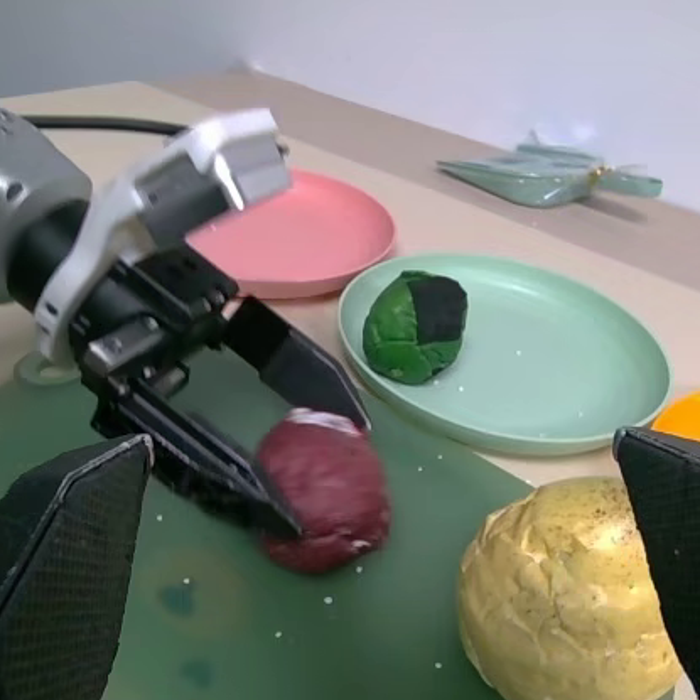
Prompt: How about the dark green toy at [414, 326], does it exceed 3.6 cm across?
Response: yes

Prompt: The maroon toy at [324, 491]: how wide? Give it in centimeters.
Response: approximately 4.3 cm

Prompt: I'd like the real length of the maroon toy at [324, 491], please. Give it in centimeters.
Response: approximately 6.1 cm

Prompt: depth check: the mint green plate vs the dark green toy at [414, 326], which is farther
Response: the mint green plate

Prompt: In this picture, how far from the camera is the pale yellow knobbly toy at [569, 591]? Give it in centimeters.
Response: approximately 18.8 cm

